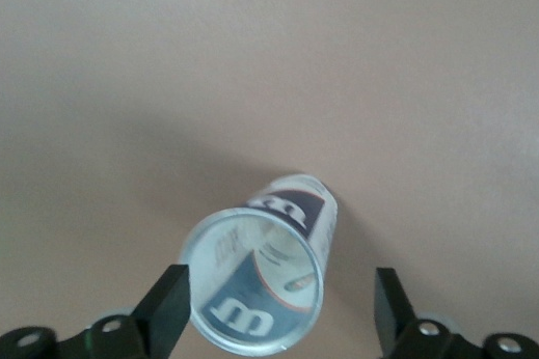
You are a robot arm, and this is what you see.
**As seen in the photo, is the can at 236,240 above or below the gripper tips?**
Above.

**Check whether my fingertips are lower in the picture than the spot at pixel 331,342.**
No.

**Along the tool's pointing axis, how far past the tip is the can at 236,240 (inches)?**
2.0in.

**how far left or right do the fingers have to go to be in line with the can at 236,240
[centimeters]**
Left by 2.8cm.

